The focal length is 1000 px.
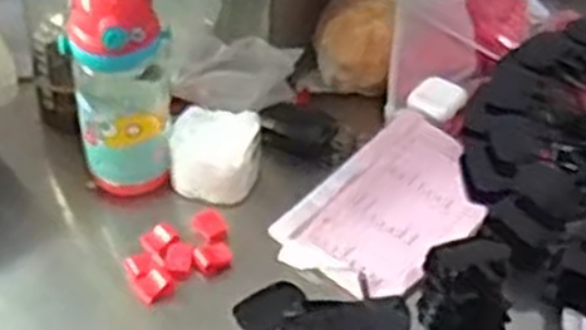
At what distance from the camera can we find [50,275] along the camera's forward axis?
0.815 metres

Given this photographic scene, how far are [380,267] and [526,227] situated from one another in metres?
0.122

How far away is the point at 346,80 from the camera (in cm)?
94.2

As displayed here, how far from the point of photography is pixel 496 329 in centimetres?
71.6

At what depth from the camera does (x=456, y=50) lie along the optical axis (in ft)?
3.115

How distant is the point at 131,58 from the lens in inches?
31.37

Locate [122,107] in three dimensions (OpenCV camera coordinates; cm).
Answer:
(-14.0, -4.7, 81.9)

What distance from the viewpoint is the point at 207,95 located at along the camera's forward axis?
942 mm

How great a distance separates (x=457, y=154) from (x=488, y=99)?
6.5cm

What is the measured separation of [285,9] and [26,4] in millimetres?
246

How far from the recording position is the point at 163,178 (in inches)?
34.49

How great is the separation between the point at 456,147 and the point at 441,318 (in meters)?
0.194

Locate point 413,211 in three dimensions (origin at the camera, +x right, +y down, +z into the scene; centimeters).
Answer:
(10.0, 3.9, 83.4)

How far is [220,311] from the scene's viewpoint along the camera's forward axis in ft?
2.608

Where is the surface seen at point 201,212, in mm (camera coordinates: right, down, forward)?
(-78, 41, 846)

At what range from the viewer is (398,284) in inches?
30.63

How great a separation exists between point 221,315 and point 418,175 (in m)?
0.209

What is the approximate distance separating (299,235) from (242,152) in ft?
0.282
